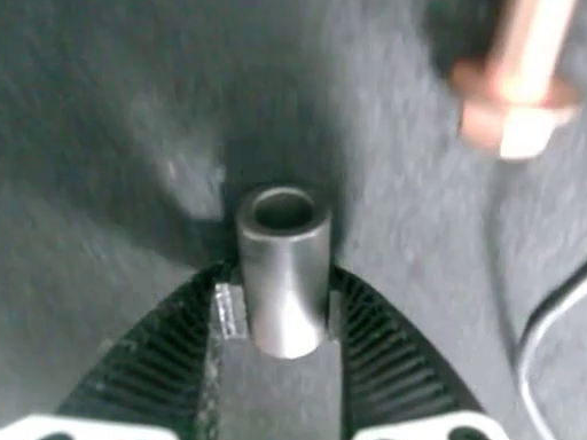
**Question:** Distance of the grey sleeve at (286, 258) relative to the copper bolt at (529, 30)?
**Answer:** about 6 cm

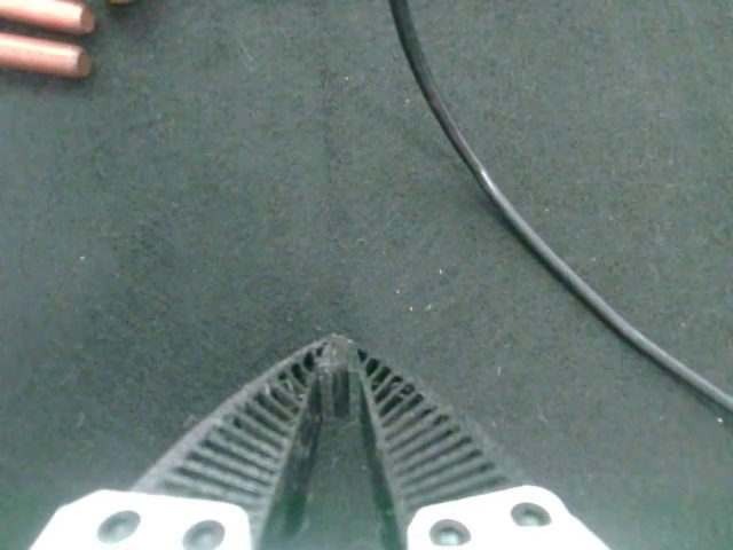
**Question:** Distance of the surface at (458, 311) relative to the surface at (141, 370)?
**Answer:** about 9 cm

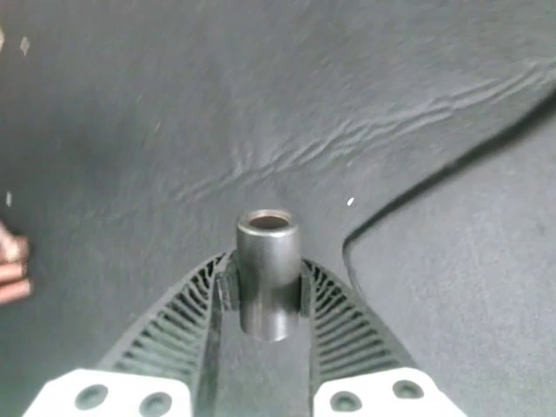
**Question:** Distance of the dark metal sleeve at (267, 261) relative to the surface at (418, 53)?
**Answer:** about 23 cm

